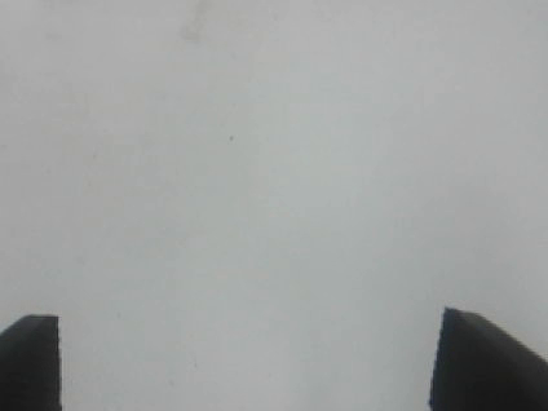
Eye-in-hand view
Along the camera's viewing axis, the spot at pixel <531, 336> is 37.7 centimeters out.
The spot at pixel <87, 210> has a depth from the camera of 39.7 centimeters.
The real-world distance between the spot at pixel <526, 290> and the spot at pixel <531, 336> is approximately 2.9 centimeters.
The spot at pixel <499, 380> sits 9.7 centimeters from the camera.
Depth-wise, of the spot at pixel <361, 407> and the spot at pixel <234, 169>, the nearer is the spot at pixel <361, 407>.
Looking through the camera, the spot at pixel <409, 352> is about 36.7 centimeters away.
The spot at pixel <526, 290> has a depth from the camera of 39.2 centimeters.
